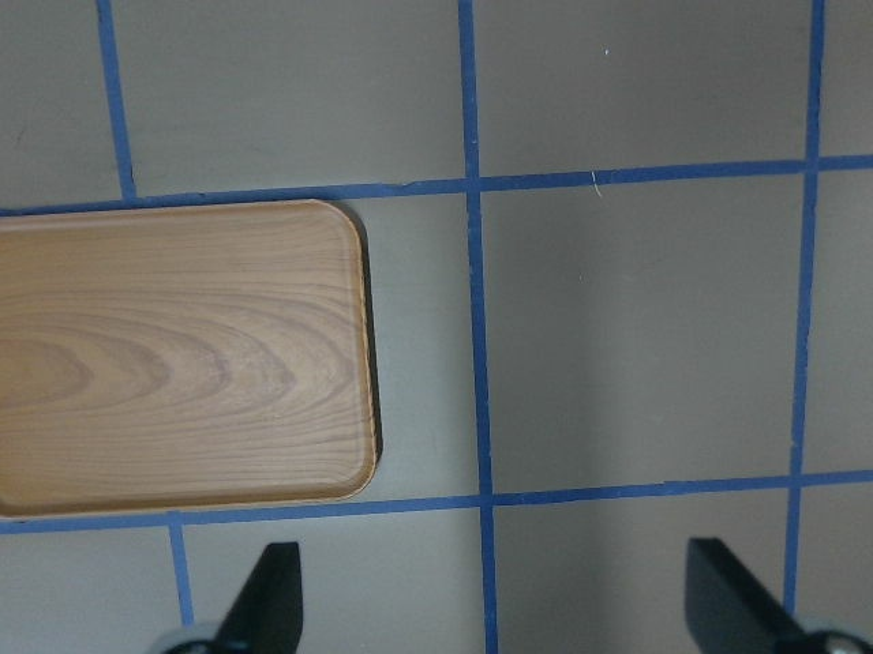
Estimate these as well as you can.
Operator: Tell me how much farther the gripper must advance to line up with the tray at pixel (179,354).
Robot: ~30.4 centimeters
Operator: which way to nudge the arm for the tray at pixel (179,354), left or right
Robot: left
